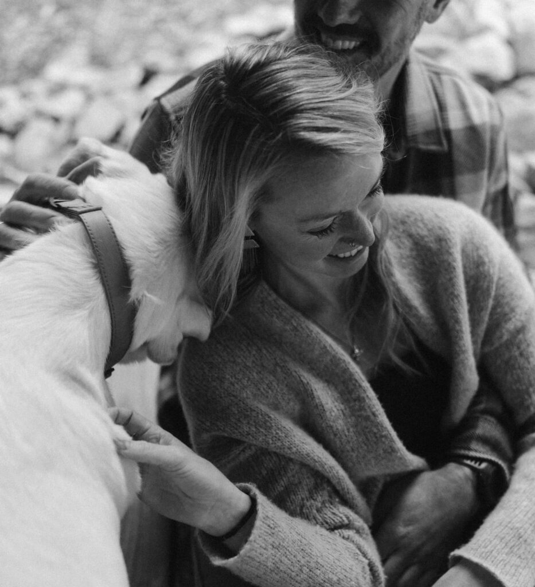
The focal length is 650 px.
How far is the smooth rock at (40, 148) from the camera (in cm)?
153.4
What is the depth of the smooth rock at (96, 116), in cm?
159.7
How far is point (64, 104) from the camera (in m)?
1.608
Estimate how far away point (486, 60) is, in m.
1.855
